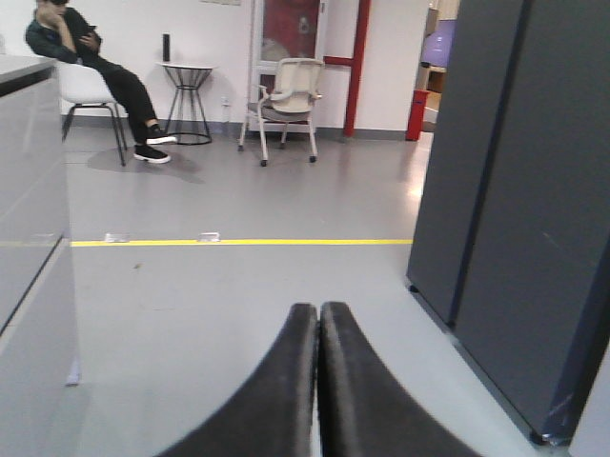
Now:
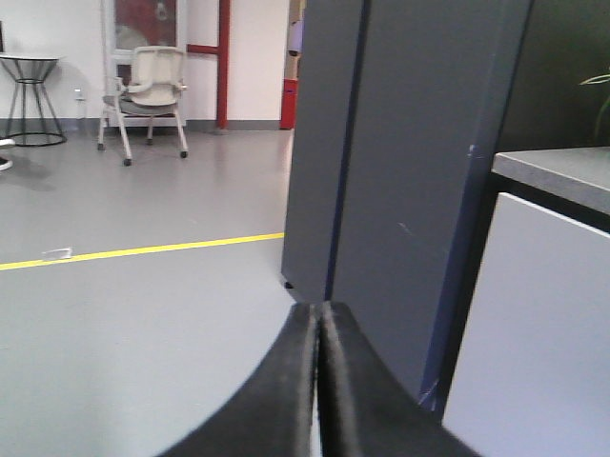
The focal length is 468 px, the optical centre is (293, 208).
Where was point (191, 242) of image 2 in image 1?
[319, 239]
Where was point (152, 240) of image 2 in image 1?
[286, 234]
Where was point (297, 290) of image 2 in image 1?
[422, 295]
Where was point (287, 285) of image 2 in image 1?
[412, 288]
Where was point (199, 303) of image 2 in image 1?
[328, 294]
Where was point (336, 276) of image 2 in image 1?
[467, 283]
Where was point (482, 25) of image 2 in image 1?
out of view
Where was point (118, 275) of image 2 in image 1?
[258, 261]
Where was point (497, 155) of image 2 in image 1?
out of view
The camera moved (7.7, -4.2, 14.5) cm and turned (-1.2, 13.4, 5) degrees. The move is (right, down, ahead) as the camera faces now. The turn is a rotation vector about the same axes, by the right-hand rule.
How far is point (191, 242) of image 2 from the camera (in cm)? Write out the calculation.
In image 1: (319, 239)
Lens distortion: small
Without the rotation = (319, 239) rotated by (1.2, -13.4, -5) degrees = (211, 232)
Disparity in x = 211 - 191 = 20 px
Pixels from centre = 211 - 293 = -82 px
Depth = (focal length * move right - pixels from centre * move ahead) / disparity = (468 * 7.7 - (-82) * 14.5) / 20 = (3603.6 - (-1189)) / 20 = 4792.6 / 20 = 239.6 cm
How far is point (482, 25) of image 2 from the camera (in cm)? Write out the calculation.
In image 1: out of view, so can't triangulate
Depth: about 96.4 cm
